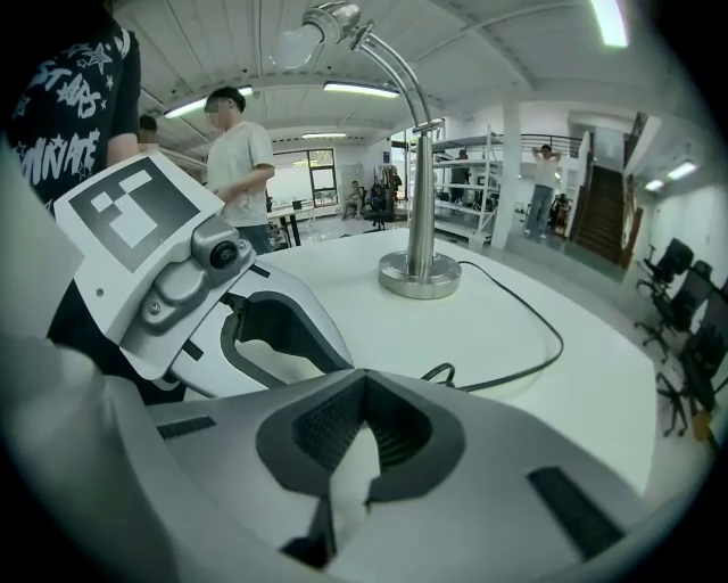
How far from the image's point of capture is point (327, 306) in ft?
0.845

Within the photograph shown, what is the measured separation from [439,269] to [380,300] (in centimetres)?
11.5

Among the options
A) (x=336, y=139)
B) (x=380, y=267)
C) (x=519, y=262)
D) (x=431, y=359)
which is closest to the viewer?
(x=431, y=359)

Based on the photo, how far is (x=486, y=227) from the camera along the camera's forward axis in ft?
8.750

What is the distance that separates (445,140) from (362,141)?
11.236 feet

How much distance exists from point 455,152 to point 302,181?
14.276 feet

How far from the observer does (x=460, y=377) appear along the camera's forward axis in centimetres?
14.7

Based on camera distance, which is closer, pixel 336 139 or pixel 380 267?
pixel 380 267

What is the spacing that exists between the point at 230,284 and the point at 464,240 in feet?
11.179

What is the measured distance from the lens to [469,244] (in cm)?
238.4

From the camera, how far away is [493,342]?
0.577 ft

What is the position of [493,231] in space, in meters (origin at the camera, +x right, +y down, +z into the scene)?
(2.267, -0.991, 2.578)

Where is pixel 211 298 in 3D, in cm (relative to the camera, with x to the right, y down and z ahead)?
(-9.4, 0.7, 8.3)

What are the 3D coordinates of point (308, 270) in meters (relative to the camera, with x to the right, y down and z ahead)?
(-0.129, -0.038, 0.375)

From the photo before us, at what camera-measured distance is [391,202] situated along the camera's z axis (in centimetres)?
290.2

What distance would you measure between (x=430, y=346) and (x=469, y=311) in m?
0.093

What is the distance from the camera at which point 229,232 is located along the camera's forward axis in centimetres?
8.2

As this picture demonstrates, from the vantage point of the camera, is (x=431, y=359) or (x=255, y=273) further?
(x=431, y=359)

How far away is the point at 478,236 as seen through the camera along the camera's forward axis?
2.264 meters

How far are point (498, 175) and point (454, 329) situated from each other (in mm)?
3440

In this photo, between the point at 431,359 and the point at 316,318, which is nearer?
the point at 316,318

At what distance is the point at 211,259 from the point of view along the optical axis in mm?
76

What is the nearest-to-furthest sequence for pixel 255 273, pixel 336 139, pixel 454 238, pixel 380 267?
1. pixel 255 273
2. pixel 380 267
3. pixel 454 238
4. pixel 336 139
